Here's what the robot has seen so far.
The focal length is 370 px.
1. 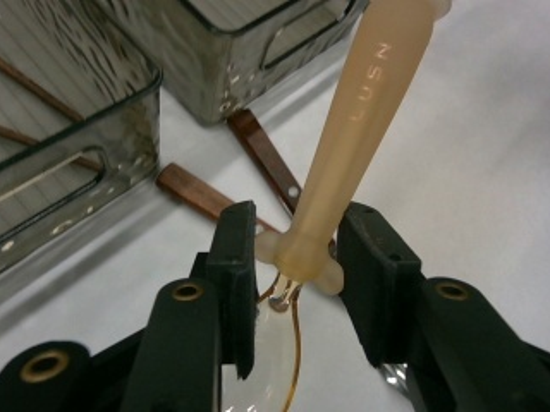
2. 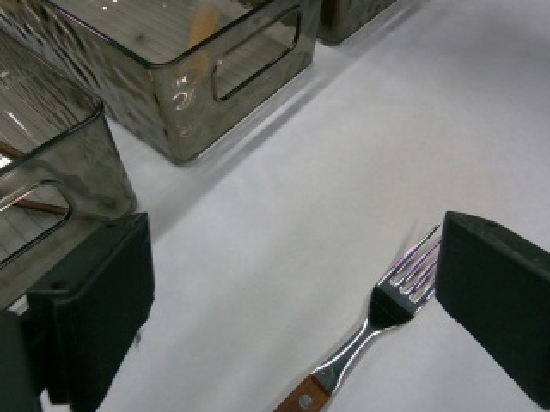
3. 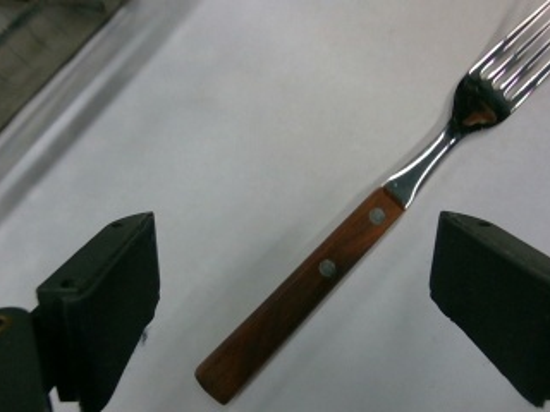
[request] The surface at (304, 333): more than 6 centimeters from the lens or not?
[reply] Yes
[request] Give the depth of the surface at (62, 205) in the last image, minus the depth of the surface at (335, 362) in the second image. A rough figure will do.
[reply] -3 centimeters
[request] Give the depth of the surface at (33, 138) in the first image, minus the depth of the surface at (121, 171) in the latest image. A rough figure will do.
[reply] 5 centimeters
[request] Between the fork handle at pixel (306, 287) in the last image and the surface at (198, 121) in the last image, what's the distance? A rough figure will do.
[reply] 8 centimeters
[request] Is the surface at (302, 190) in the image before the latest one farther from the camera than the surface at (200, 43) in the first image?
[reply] Yes
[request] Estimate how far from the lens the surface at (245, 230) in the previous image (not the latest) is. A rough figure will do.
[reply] 22 centimeters
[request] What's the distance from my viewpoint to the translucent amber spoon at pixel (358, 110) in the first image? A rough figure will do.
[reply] 8 centimeters
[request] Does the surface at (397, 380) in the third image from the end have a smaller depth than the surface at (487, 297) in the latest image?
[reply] No
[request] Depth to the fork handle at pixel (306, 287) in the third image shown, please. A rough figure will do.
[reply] 14 centimeters
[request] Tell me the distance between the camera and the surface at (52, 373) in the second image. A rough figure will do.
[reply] 6 centimeters
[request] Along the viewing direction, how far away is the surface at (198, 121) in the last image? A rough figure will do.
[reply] 15 centimeters
